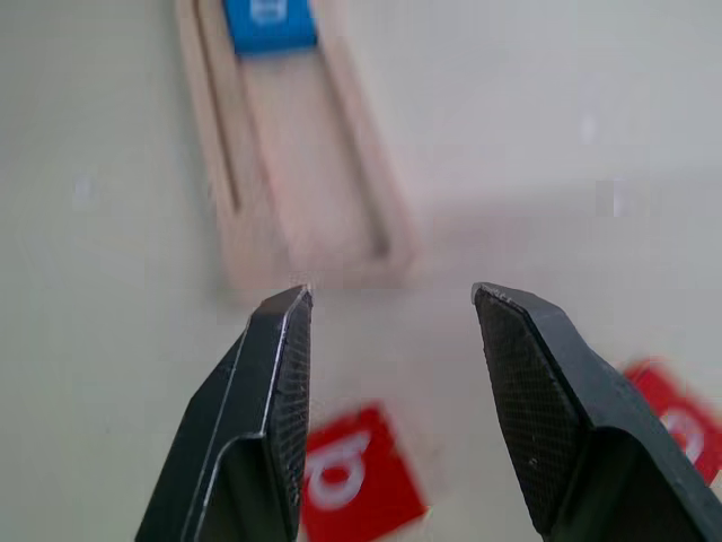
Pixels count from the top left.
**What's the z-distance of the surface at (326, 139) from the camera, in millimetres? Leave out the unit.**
158

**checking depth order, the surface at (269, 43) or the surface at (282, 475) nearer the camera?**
surface at (282, 475)

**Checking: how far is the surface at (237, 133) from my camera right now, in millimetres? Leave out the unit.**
154

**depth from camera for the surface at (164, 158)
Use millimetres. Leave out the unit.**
154

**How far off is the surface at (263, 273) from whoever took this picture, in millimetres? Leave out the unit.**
137

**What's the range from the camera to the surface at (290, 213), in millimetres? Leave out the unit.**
146

